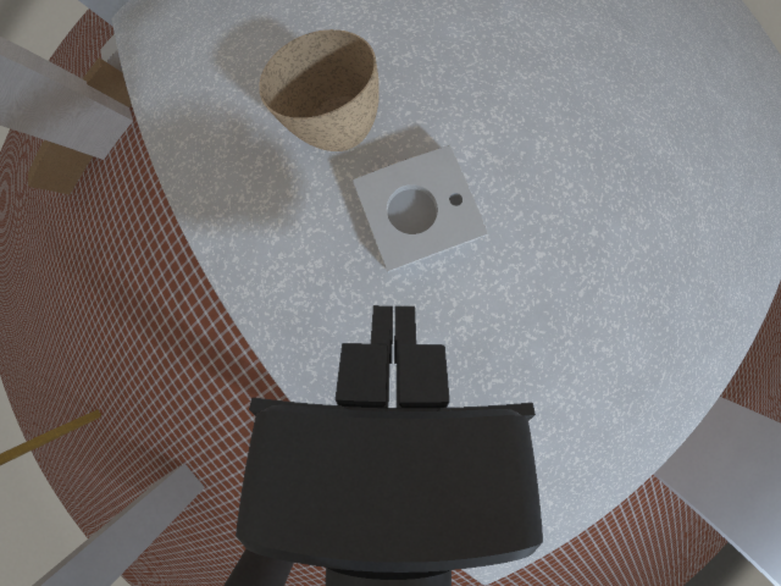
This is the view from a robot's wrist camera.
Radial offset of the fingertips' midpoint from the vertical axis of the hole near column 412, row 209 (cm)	6.4
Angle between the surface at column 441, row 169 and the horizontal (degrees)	0
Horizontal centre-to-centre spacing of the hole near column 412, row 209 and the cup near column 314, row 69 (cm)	8.9
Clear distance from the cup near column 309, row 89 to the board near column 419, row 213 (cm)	2.3
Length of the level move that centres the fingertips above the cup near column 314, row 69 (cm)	14.1
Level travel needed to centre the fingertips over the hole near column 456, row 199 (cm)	7.9
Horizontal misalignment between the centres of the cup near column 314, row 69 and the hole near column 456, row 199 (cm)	10.3
